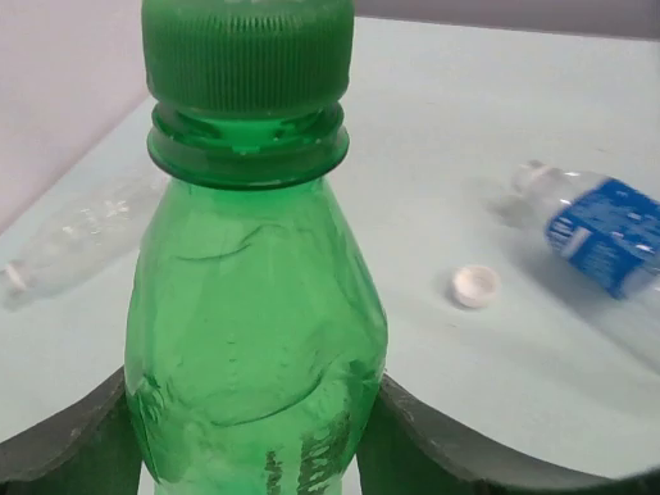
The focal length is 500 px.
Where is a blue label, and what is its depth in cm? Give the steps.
Position in the image: (609, 234)
Edges: (584, 272), (643, 194)
Size in the image = √((643 - 584)² + (272 - 194)²) = 98 px
Real size ≈ 6.2 cm
Depth = focal length × real size / size in the image = 500 × 6.2 / 98 = 31.6 cm
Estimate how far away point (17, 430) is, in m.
0.421
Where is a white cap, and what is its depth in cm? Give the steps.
Position in the image: (476, 282)
Edges: (453, 287), (499, 287)
Size in the image = 499 - 453 = 46 px
Real size ≈ 3.3 cm
Depth = focal length × real size / size in the image = 500 × 3.3 / 46 = 35.9 cm
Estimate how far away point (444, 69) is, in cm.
54.5
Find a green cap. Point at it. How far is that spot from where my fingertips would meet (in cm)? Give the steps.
Where the fingertips would meet: pixel (253, 371), depth ≈ 14.9 cm
Green cap: pixel (224, 58), depth ≈ 6.4 cm
Ahead = object depth - fingertip depth = 6.4 - 14.9 = -8.5 cm
Right of the fingertips ≈ -0.3 cm
Down from the fingertips ≈ -5.0 cm
Total distance = √(ahead² + right² + down²) = √((-8.5)² + (-0.3)² + (-5.0)²) = 9.9 cm
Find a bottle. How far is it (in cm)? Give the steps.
Position in the image: (96, 227)
Edges: (67, 203), (106, 263)
Size in the image = √((106 - 67)² + (263 - 203)²) = 72 px
Real size ≈ 6.7 cm
Depth = focal length × real size / size in the image = 500 × 6.7 / 72 = 46.5 cm
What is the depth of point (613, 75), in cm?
47.4
